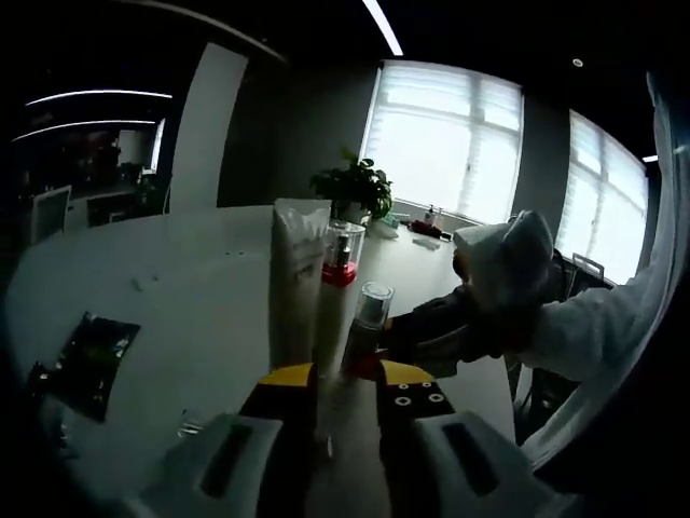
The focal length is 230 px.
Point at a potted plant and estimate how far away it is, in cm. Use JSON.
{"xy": [358, 188], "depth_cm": 95.6}
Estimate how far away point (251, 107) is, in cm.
234.9
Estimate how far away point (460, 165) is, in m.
2.067
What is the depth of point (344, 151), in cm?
100.2
